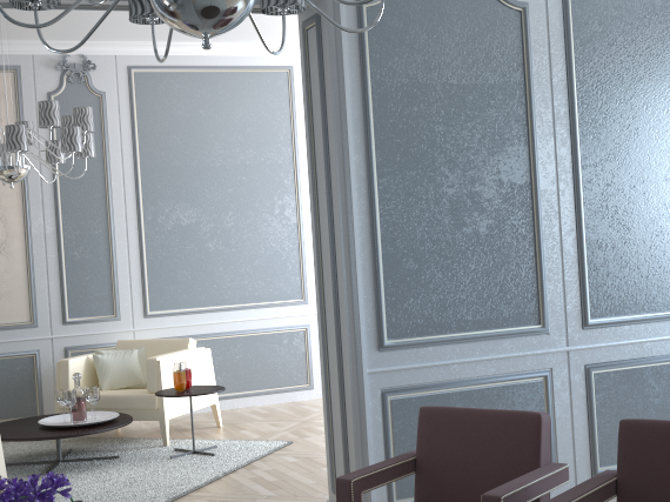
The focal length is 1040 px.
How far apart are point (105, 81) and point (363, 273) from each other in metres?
3.91

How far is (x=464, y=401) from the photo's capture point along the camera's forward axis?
4425 millimetres

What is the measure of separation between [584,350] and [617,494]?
1.69 meters

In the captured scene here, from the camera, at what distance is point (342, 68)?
423cm

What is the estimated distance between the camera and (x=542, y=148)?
4.60 m

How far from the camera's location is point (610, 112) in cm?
475

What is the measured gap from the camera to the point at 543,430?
3.25 m

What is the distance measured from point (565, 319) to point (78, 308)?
3948 mm

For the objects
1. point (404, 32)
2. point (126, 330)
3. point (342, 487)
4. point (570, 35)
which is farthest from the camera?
point (126, 330)

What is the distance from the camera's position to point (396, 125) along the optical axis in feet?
14.2

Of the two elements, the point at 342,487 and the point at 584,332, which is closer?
the point at 342,487

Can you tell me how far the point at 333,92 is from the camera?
13.9 ft

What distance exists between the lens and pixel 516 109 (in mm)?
4553

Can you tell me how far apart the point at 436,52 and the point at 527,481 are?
2.03 metres

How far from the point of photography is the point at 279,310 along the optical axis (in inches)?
314

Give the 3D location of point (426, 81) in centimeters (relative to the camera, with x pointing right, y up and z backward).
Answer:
(38, 71, -438)

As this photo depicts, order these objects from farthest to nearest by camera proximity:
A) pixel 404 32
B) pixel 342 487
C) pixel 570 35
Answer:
pixel 570 35, pixel 404 32, pixel 342 487

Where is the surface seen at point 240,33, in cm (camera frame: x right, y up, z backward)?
(-68, 156, -748)

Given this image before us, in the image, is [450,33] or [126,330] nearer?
[450,33]

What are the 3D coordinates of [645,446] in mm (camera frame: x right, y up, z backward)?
(882, -555, -2998)

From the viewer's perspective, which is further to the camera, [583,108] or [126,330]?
[126,330]

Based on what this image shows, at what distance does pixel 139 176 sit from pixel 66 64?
0.95 metres

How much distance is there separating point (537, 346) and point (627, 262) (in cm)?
60
